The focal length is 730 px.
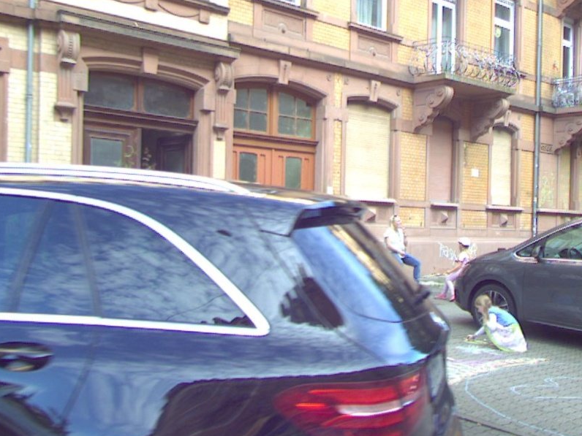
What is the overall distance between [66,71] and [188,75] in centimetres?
243

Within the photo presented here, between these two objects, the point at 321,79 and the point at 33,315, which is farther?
the point at 321,79

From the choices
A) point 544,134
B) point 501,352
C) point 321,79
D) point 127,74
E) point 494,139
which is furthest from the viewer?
point 544,134

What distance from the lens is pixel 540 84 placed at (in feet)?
69.4

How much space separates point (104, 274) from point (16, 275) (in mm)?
507

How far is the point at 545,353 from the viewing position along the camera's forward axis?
8.19 m

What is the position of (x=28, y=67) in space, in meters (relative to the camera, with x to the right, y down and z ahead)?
(-4.16, -2.30, 11.48)

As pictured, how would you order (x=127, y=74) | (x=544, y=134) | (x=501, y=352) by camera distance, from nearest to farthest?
(x=501, y=352), (x=127, y=74), (x=544, y=134)

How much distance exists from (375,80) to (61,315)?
1404 centimetres

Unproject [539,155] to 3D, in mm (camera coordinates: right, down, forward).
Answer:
(7196, -1739, 21153)

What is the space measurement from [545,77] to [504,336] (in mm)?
14651

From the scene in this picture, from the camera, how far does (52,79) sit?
1161 centimetres

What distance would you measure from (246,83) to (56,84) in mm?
4154

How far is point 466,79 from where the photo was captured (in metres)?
17.2

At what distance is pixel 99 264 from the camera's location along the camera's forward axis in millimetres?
2196

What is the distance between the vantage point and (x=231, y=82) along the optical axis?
13700 mm

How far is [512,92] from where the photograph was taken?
2031 centimetres

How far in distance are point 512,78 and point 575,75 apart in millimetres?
2143

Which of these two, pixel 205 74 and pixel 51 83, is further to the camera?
pixel 205 74

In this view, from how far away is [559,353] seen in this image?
817 centimetres

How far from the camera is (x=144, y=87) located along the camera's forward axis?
518 inches

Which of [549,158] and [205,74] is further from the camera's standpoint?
[549,158]

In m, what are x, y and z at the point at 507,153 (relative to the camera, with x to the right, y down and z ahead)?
(6.08, -1.75, 20.58)
